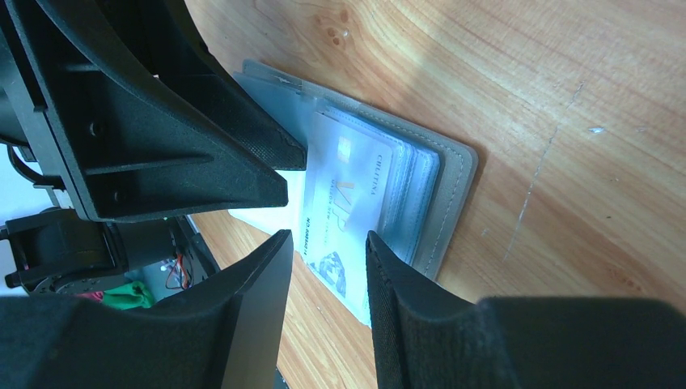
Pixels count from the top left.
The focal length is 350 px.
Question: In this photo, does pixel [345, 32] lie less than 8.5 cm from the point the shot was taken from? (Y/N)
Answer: N

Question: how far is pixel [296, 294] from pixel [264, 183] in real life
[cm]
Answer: 12.4 cm

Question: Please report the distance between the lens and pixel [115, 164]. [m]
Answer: 0.140 m

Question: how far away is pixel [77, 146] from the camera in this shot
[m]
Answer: 0.132 m

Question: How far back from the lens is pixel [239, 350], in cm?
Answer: 7.4 cm

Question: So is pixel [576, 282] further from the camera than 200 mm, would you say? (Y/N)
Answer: N

